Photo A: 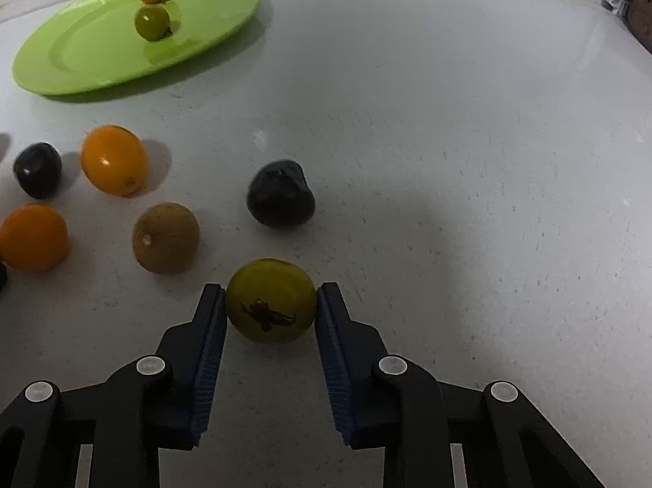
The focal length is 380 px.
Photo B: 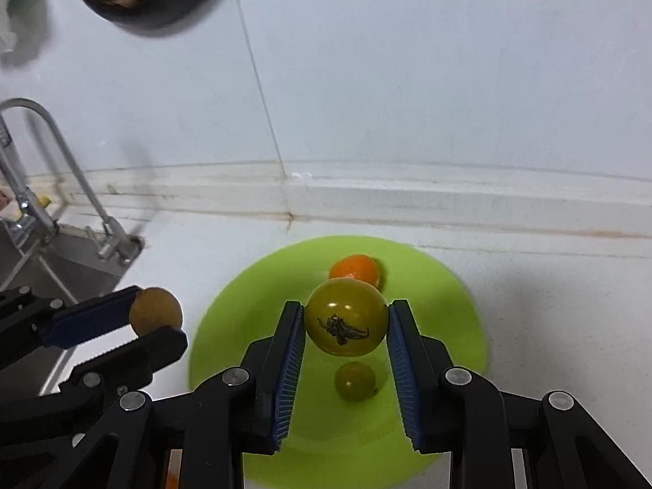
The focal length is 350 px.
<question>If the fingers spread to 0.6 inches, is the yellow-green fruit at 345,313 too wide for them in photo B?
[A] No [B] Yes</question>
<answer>B</answer>
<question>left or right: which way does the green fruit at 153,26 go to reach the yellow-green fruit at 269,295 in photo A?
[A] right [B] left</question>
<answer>A</answer>
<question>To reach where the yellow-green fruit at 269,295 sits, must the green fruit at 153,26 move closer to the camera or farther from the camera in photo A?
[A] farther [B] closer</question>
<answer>B</answer>
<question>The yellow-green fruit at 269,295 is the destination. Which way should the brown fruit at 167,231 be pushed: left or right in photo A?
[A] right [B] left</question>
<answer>A</answer>
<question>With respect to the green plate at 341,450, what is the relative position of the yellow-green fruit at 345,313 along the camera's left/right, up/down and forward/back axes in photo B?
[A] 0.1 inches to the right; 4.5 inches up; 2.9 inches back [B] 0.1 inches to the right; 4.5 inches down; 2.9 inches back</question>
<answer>A</answer>
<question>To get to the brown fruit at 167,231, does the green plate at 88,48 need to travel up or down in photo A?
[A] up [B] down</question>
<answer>B</answer>
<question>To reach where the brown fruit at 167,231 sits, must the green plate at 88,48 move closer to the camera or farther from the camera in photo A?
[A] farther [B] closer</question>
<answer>B</answer>
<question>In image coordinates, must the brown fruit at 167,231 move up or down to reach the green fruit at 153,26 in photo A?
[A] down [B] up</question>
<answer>B</answer>
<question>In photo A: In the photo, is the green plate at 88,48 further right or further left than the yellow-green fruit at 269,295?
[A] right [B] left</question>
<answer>B</answer>
